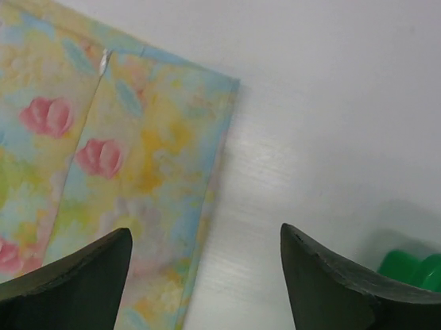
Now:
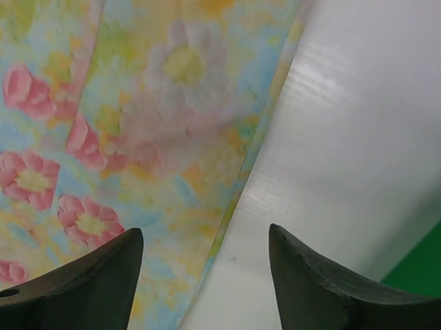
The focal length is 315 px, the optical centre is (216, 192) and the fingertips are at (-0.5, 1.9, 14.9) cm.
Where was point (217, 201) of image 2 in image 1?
[165, 326]
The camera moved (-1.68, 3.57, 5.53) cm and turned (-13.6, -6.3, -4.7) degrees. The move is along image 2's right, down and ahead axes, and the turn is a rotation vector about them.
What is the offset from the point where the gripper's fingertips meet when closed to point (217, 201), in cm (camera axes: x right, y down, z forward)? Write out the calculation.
In image 1: (165, 326)
Lens distortion: small
Corrected for the turn = (165, 326) rotated by (13.6, 6.3, 4.7) degrees = (195, 241)
Shift in y = 241 - 201 = 40 px
Pixels from centre = 241 - 192 = 49 px
Depth = (focal length · move down - pixels from centre · move ahead) / shift = (315 · 3.57 - 49 · 5.53) / 40 = (1124.55 - 270.97) / 40 = 853.58 / 40 = 21.3 cm
Right of the camera = (x - centre x) · depth / focal length = (217 - 216) · 21.3 / 315 = 0.1 cm
Down from the camera = (y - centre y) · depth / focal length = (201 - 192) · 21.3 / 315 = 0.6 cm
Offset = (right, down, depth) - fingertips = (0.1, 0.6, 21.3) - (-0.5, 1.9, 14.9) = (0.6, -1.3, 6.4) cm
Would closing now pinch that exact spot? no
